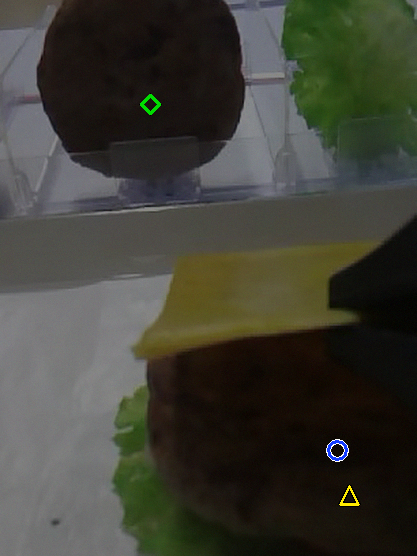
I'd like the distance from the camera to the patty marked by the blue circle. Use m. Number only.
0.125
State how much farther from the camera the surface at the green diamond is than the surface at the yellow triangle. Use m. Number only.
0.181
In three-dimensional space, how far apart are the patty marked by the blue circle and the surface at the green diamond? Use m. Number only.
0.211
